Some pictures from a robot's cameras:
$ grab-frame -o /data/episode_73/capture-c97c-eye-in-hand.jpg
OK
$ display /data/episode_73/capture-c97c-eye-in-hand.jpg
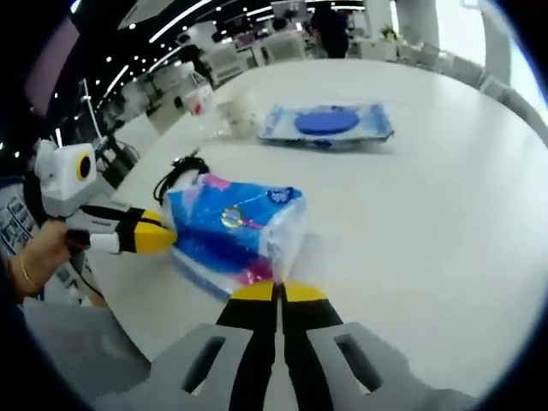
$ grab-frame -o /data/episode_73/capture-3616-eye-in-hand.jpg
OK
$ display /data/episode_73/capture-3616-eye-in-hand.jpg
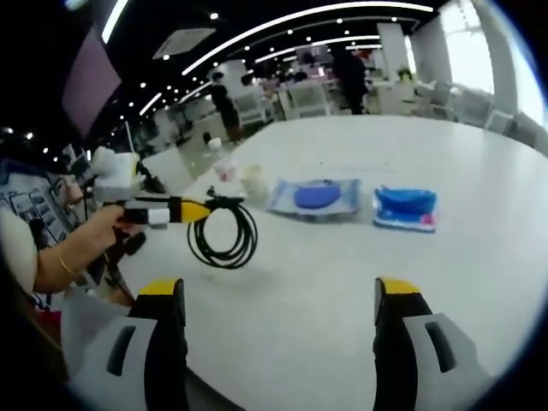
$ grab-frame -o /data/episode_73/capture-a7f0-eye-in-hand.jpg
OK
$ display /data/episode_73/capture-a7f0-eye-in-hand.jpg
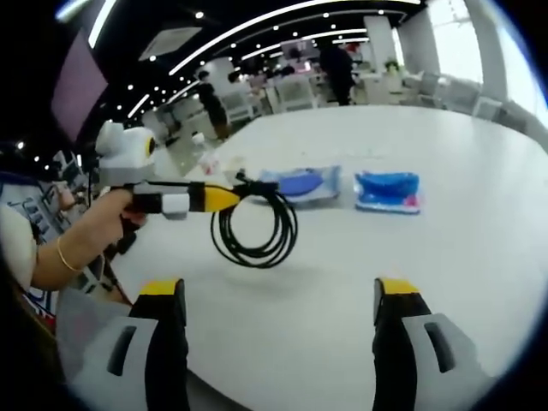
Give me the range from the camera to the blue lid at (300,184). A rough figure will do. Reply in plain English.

I'd say 40 cm.

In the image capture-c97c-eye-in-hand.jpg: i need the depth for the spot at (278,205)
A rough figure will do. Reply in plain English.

14 cm, roughly.

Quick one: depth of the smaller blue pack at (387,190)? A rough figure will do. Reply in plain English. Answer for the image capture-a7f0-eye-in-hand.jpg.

Depth: 29 cm.

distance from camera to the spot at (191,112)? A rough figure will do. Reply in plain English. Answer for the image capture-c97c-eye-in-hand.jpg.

I'd estimate 31 cm.

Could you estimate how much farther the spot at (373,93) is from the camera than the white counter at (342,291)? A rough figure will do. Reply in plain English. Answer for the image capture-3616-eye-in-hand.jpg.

That's about 194 cm.

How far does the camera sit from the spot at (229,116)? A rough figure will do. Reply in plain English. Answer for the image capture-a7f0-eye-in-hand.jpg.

About 276 cm from the camera.

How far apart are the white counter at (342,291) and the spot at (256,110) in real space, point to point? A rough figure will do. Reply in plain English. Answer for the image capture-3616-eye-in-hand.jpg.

~303 cm

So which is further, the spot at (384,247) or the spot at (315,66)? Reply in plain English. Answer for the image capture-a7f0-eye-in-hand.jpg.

The spot at (315,66) lies farther out.

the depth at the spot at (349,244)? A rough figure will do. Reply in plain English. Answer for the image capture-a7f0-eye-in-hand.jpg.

About 26 cm from the camera.

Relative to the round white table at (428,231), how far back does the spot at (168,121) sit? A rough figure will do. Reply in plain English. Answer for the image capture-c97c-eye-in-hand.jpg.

About 328 cm further away.

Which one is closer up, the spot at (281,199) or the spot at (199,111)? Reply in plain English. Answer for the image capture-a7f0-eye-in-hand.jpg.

The spot at (281,199), I think.

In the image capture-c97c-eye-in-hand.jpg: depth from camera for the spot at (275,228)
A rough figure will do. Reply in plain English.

Depth: 13 cm.

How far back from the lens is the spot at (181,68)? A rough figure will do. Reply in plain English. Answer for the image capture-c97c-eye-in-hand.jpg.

That's 24 cm.

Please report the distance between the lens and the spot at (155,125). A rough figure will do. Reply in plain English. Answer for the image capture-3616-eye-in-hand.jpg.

426 cm from the camera.

